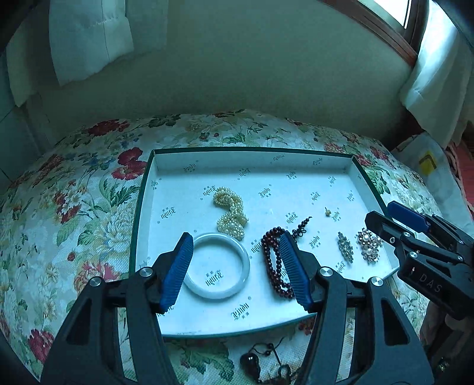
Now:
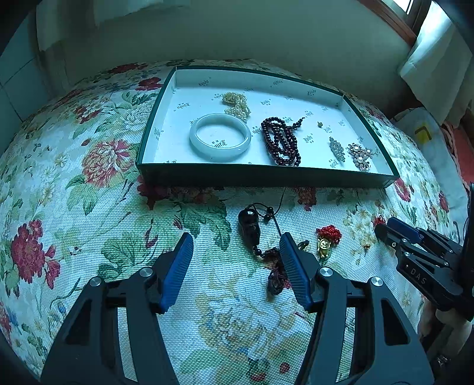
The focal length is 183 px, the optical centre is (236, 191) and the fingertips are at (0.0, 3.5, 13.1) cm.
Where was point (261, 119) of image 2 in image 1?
[261, 231]
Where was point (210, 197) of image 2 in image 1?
[211, 341]
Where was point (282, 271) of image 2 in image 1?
out of view
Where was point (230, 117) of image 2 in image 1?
[224, 238]
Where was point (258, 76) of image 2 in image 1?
[254, 154]
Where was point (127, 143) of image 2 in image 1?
[114, 271]
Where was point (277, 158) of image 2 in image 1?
[279, 291]
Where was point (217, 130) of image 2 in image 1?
[210, 255]
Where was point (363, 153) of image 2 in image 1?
[372, 242]
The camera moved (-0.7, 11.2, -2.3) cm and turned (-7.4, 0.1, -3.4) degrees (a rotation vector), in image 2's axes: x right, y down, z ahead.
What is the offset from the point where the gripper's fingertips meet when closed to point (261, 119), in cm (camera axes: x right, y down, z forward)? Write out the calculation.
Match in image 1: (261, 231)
Lens distortion: small
With the camera's turn undone = (261, 231) rotated by (7.4, -0.1, 3.4) degrees = (259, 208)
Shift in y = 208 - 119 = 89 px
Pixels from centre = 208 - 191 = 17 px
Depth = (focal length * move down - pixels from centre * move ahead) / shift = (183 * 11.2 - 17 * (-2.3)) / 89 = (2049.6 - (-39.1)) / 89 = 2088.7 / 89 = 23.5 cm
Right of the camera ~ 3.4 cm
Down from the camera ~ -9.8 cm
Offset = (right, down, depth) - fingertips = (3.4, -9.8, 23.5) - (0.0, 3.5, 13.1) = (3.4, -13.3, 10.4) cm
Between the fingers? no
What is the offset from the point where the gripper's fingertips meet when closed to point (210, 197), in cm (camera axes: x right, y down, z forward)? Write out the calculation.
Match in image 1: (211, 341)
Lens distortion: too large to triangulate
Estimated depth ~ 16.4 cm
Right of the camera = (x - centre x) * depth / focal length = (210 - 236) * 16.4 / 183 = -2.3 cm
Down from the camera = (y - centre y) * depth / focal length = (197 - 191) * 16.4 / 183 = 0.5 cm
Offset = (right, down, depth) - fingertips = (-2.3, 0.5, 16.4) - (0.0, 3.5, 13.1) = (-2.3, -3.0, 3.3) cm
Between the fingers? no
